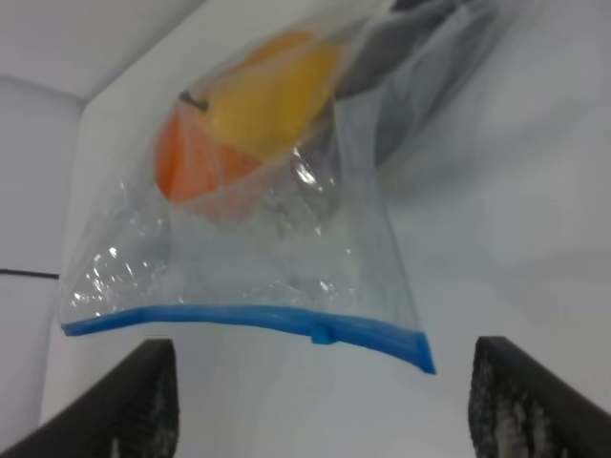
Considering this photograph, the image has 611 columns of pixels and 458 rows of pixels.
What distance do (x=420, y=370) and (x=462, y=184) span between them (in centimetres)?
8.2

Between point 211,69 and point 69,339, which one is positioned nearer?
point 211,69

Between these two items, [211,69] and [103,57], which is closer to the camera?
[211,69]

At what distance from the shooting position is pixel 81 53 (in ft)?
2.11

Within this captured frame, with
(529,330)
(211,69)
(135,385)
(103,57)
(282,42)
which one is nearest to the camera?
(135,385)

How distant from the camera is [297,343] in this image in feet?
1.07

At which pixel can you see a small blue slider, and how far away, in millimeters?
[323,332], 193 millimeters

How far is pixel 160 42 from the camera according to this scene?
583 millimetres

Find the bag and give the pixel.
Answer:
(267,258)

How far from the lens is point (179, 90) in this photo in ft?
1.74

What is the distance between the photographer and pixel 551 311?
0.689 ft

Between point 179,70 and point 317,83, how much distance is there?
0.30 metres

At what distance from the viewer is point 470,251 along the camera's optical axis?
24.3 centimetres

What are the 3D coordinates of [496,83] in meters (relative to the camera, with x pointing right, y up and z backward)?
(0.079, 0.062, -0.246)

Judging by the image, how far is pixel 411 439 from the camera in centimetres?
25.1

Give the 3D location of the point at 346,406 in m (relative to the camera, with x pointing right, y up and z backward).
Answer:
(0.019, -0.087, -0.287)

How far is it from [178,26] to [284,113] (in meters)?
0.33

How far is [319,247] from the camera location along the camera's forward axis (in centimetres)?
32.0

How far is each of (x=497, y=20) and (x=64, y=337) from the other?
0.62m
